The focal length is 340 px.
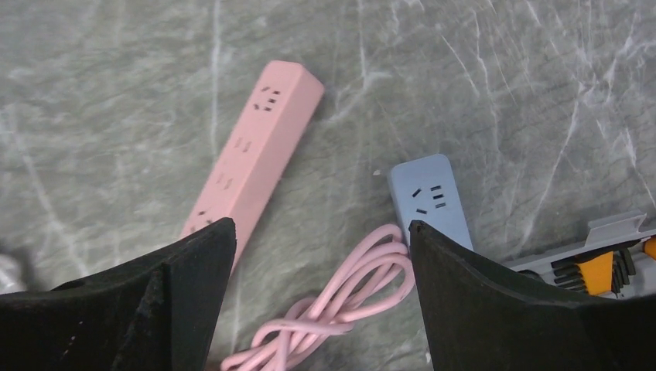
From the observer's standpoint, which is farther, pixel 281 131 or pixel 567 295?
pixel 281 131

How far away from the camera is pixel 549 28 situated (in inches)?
10.59

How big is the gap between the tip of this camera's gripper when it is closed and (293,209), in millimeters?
118

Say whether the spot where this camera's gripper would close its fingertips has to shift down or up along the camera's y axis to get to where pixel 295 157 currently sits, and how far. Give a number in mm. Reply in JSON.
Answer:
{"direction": "up", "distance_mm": 40}

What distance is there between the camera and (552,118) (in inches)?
10.59

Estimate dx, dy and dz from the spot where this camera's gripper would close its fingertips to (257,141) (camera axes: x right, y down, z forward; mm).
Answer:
(-45, -47, 75)

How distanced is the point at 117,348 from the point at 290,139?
174 millimetres

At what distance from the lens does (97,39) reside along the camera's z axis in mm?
261

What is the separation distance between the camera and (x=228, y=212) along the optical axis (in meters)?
0.22

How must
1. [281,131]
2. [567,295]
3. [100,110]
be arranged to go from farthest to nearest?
[100,110] > [281,131] > [567,295]

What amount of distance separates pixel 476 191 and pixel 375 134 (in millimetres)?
93

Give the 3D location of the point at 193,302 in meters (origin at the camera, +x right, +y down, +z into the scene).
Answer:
(-0.044, 0.037, 0.104)

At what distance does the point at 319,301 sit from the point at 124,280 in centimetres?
16.4

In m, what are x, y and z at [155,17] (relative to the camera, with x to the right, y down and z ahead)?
(-0.141, -0.131, 0.262)

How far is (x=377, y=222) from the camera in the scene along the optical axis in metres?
0.27

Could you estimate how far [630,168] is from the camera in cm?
27.0

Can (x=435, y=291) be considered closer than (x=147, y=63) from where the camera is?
Yes

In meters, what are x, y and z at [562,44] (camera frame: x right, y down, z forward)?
(0.185, -0.113, 0.269)

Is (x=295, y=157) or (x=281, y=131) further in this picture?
(x=295, y=157)

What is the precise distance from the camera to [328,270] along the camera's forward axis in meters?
0.27

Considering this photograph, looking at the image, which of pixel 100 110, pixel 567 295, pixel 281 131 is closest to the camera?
pixel 567 295

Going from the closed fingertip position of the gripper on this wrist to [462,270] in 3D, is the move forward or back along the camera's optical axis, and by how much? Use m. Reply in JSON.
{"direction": "back", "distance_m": 0.062}

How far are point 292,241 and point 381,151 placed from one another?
101mm

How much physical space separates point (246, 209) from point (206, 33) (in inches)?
5.79

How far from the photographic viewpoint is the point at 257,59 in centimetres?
26.4

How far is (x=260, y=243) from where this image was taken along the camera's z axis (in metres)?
0.26

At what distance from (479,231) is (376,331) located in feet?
0.38
